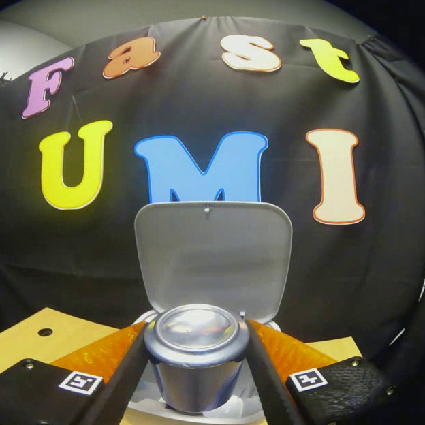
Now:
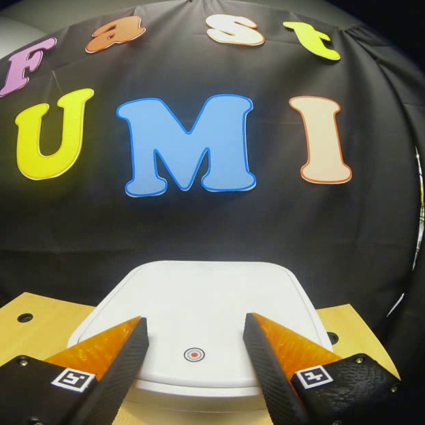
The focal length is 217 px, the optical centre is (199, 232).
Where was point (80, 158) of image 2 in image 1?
[101, 192]
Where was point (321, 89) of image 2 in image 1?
[339, 119]
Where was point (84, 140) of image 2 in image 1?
[104, 175]
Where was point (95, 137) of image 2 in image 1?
[115, 172]
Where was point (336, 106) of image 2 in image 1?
[353, 139]
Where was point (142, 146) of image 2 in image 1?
[158, 186]
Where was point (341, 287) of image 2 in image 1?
[345, 322]
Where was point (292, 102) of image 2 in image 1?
[309, 136]
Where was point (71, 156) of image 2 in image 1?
[92, 190]
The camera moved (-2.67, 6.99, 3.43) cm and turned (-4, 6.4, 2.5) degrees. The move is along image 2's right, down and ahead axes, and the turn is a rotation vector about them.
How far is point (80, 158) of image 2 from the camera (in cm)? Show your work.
Same point in image 1: (101, 192)
Lens distortion: too large to triangulate
Estimated depth: about 47.6 cm
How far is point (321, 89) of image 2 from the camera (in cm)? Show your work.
Same point in image 1: (339, 119)
Lens distortion: too large to triangulate
Estimated depth: about 43.1 cm
